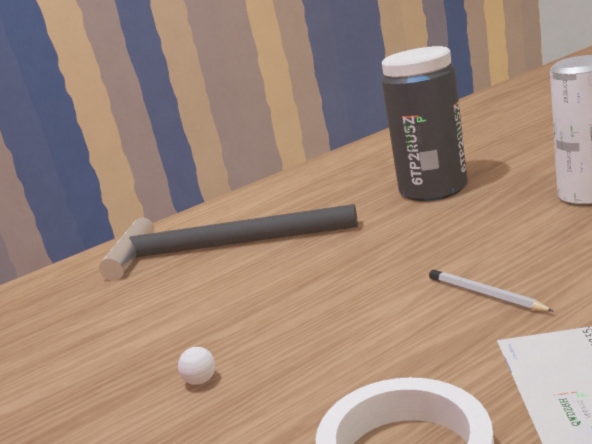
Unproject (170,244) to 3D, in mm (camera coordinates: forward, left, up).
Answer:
(751, 138, -25)

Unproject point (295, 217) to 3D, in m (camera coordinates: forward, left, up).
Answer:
(0.726, 0.001, 0.005)

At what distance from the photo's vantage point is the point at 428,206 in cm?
74.2

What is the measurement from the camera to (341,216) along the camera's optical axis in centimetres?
71.5

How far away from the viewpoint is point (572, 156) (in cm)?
64.8

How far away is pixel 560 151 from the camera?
65.8cm

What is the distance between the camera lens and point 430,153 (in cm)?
72.6

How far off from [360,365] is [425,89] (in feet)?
1.060

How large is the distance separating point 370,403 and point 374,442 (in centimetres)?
2.3

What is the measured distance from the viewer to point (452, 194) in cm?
75.0

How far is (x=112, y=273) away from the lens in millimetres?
725

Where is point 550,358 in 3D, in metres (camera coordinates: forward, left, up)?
(0.464, -0.170, -0.091)

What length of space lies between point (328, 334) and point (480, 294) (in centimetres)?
12.6

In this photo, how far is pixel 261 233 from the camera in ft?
2.403

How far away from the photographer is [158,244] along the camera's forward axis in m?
0.754
